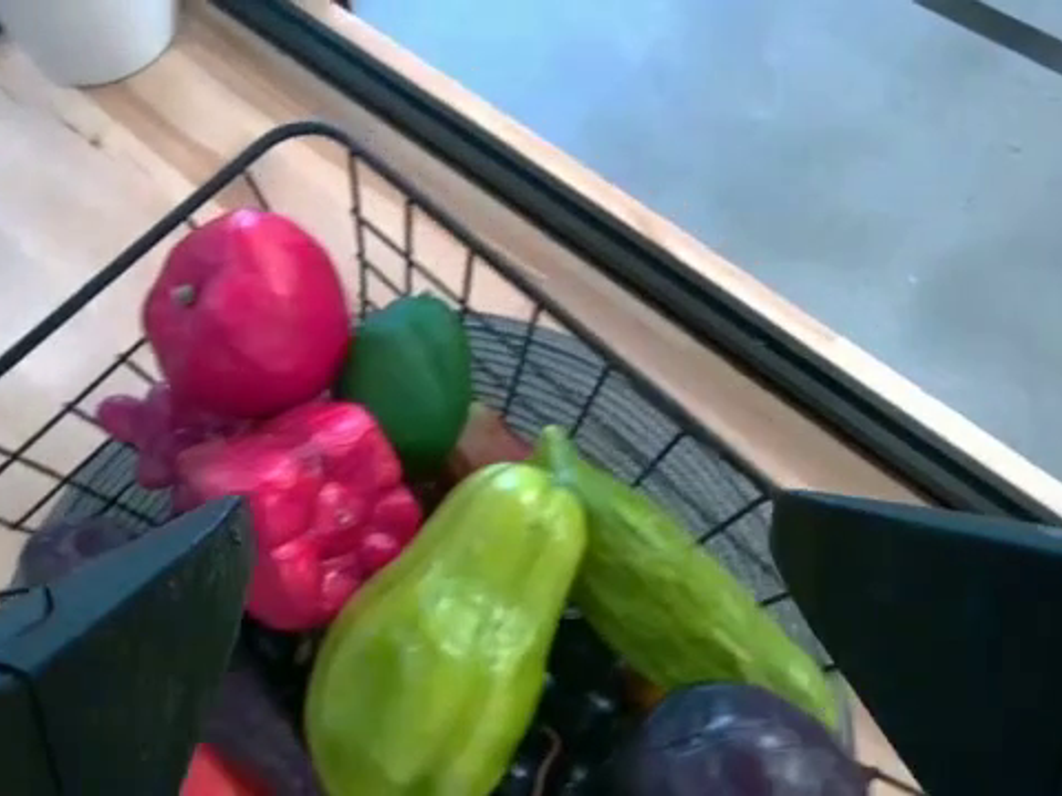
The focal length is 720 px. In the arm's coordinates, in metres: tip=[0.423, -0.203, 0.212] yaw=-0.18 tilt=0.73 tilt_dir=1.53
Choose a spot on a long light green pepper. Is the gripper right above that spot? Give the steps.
Long light green pepper: pixel (436, 631)
Going straight down, the gripper lands at: (523, 585)
Offset right in the picture ≈ -0.022 m
Offset up in the picture ≈ -0.012 m
Picture right, in the arm's axes = (cos(yaw), sin(yaw)) = (cos(-0.18), sin(-0.18)) = (0.984, -0.179)
Picture up, in the arm's axes = (-sin(yaw), cos(yaw)) = (0.179, 0.984)
Move = offset right × picture right + offset up × picture up = -0.022 × (0.984, -0.179) + (-0.012) × (0.179, 0.984) = (-0.024, -0.008) m
Target = tip + move = (0.423, -0.203) + (-0.024, -0.008) = (0.399, -0.211) m
Length of the move = √((-0.024)² + (-0.008)²) = 0.025 m
Lined up (within 0.02 m)? 0.025 ≥ 0.02, so no
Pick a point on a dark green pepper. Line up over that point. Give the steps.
Dark green pepper: pixel (412, 376)
Going straight down, the gripper lands at: (523, 585)
Offset right in the picture ≈ -0.035 m
Offset up in the picture ≈ 0.071 m
Picture right, in the arm's axes = (cos(yaw), sin(yaw)) = (cos(-0.18), sin(-0.18)) = (0.984, -0.179)
Picture up, in the arm's axes = (-sin(yaw), cos(yaw)) = (0.179, 0.984)
Move = offset right × picture right + offset up × picture up = -0.035 × (0.984, -0.179) + 0.071 × (0.179, 0.984) = (-0.022, 0.076) m
Target = tip + move = (0.423, -0.203) + (-0.022, 0.076) = (0.401, -0.127) m
Length of the move = √((-0.022)² + 0.076²) = 0.079 m
Lined up to begin with (within 0.02 m)? 0.079 ≥ 0.02, so no
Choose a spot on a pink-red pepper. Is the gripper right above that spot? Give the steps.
Pink-red pepper: pixel (308, 505)
Going straight down, the gripper lands at: (523, 585)
Offset right in the picture ≈ -0.062 m
Offset up in the picture ≈ 0.023 m
Picture right, in the arm's axes = (cos(yaw), sin(yaw)) = (cos(-0.18), sin(-0.18)) = (0.984, -0.179)
Picture up, in the arm's axes = (-sin(yaw), cos(yaw)) = (0.179, 0.984)
Move = offset right × picture right + offset up × picture up = -0.062 × (0.984, -0.179) + 0.023 × (0.179, 0.984) = (-0.057, 0.034) m
Target = tip + move = (0.423, -0.203) + (-0.057, 0.034) = (0.366, -0.169) m
Length of the move = √((-0.057)² + 0.034²) = 0.066 m
Lined up (within 0.02 m)? 0.066 ≥ 0.02, so no
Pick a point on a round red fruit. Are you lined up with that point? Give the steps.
Round red fruit: pixel (246, 310)
Going straight down, the gripper lands at: (523, 585)
Offset right in the picture ≈ -0.082 m
Offset up in the picture ≈ 0.081 m
Picture right, in the arm's axes = (cos(yaw), sin(yaw)) = (cos(-0.18), sin(-0.18)) = (0.984, -0.179)
Picture up, in the arm's axes = (-sin(yaw), cos(yaw)) = (0.179, 0.984)
Move = offset right × picture right + offset up × picture up = -0.082 × (0.984, -0.179) + 0.081 × (0.179, 0.984) = (-0.066, 0.094) m
Target = tip + move = (0.423, -0.203) + (-0.066, 0.094) = (0.357, -0.109) m
Length of the move = √((-0.066)² + 0.094²) = 0.115 m
Lined up (within 0.02 m)? 0.115 ≥ 0.02, so no
